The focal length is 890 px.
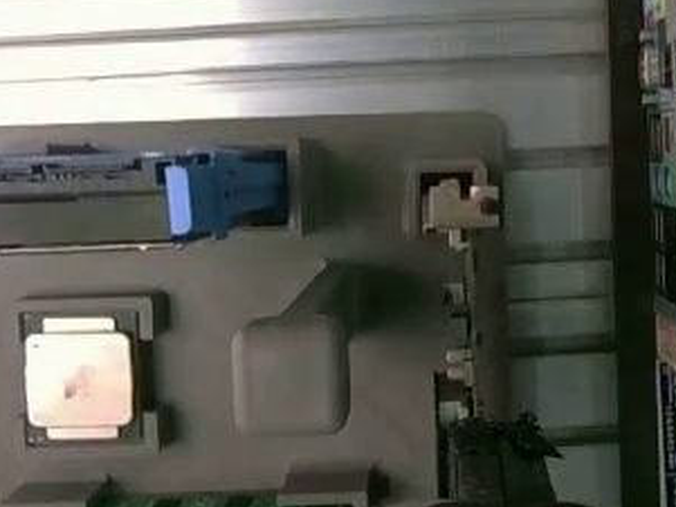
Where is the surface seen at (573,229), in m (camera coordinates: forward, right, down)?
(0.367, 0.100, -0.010)

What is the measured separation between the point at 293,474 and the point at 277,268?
0.284 feet

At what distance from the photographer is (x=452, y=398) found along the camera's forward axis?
1.005 ft

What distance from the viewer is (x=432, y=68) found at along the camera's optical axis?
0.366 meters

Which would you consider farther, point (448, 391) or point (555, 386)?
point (555, 386)

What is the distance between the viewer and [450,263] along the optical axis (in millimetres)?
370

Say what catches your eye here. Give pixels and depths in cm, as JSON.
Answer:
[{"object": "CPU chip", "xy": [84, 375], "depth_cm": 37.4}]

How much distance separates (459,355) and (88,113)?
194 mm

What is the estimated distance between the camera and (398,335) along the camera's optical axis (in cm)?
37.5

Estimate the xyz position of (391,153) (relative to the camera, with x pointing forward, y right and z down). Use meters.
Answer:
(0.367, 0.023, -0.042)

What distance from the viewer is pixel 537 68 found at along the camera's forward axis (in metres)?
0.361

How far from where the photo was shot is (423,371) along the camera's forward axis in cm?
37.6

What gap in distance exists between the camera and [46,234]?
0.228 m

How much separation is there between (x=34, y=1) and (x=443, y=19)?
173 mm

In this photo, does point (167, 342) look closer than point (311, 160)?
No

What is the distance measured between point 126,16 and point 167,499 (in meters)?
0.201

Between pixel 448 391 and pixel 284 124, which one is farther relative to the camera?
pixel 284 124

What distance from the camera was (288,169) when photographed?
0.334 m
